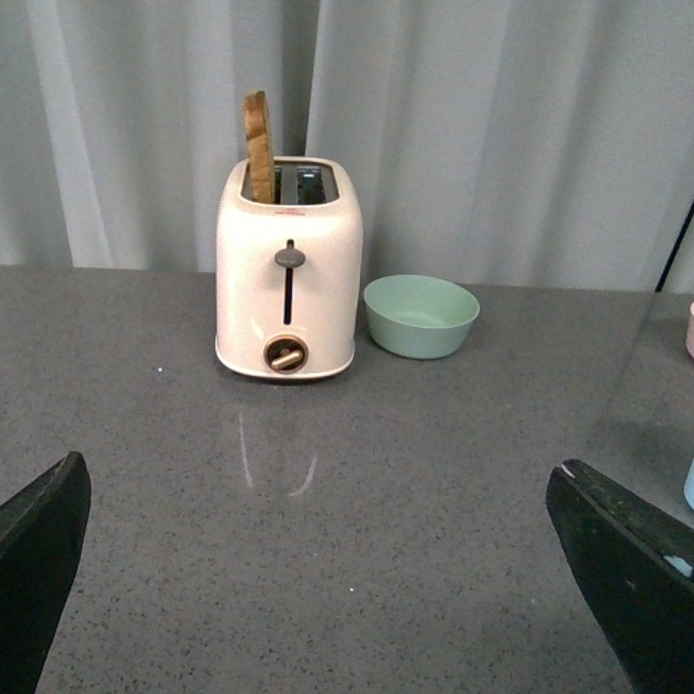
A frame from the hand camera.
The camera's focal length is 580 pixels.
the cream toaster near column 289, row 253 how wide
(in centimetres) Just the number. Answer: 12.1
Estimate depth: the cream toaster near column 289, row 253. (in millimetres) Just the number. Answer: 455
